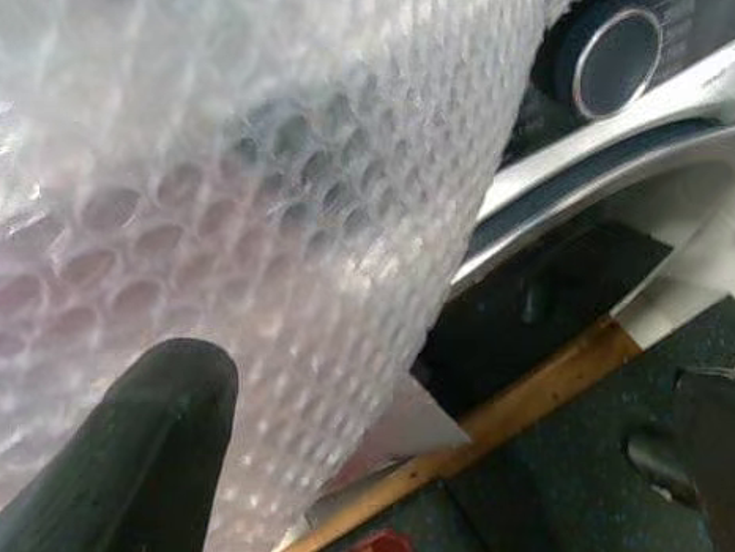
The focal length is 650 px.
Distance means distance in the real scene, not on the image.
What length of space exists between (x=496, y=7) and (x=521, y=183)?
17.7 centimetres

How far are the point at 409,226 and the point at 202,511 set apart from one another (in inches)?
4.16

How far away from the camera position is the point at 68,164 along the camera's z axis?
93 millimetres

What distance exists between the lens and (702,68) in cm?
35.9

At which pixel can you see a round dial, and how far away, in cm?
(609,55), 27.7 cm

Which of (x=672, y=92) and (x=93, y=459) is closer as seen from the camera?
(x=93, y=459)

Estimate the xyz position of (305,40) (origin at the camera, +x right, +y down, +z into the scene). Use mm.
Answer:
(-11, -42, 113)

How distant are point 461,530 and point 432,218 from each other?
2.122ft

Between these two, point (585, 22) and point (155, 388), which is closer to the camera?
point (155, 388)

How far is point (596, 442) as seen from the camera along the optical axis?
772mm

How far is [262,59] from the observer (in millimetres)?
107

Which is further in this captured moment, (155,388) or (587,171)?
(587,171)

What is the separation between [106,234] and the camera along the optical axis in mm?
101

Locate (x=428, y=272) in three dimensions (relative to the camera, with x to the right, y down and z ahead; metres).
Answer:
(0.018, -0.001, 0.193)

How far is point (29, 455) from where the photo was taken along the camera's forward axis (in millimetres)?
109

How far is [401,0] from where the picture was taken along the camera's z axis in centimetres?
13.3

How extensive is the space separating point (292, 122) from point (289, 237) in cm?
2.5

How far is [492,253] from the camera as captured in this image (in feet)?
1.134
